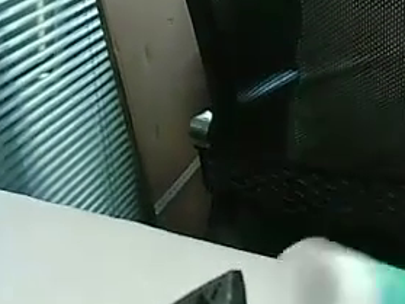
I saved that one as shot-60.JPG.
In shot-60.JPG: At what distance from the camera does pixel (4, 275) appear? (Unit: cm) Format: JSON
{"estimate_cm": 49.3}

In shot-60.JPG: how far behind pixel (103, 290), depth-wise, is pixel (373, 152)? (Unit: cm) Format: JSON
{"estimate_cm": 21.8}

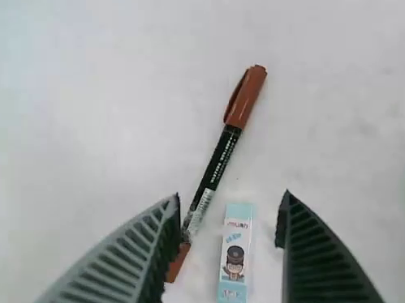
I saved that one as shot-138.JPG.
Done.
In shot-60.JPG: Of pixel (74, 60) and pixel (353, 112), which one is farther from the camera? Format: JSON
{"estimate": "pixel (74, 60)"}

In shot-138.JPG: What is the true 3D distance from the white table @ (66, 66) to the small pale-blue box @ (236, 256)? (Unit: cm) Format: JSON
{"estimate_cm": 15.9}

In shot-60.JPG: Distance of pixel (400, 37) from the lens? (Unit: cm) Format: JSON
{"estimate_cm": 59.9}

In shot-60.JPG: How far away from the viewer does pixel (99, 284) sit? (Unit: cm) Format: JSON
{"estimate_cm": 47.7}

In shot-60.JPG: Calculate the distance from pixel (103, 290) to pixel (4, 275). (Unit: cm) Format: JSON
{"estimate_cm": 7.6}

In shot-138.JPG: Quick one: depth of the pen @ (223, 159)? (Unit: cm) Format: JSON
{"estimate_cm": 21.1}

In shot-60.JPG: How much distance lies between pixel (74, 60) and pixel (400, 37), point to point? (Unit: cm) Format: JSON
{"estimate_cm": 52.5}

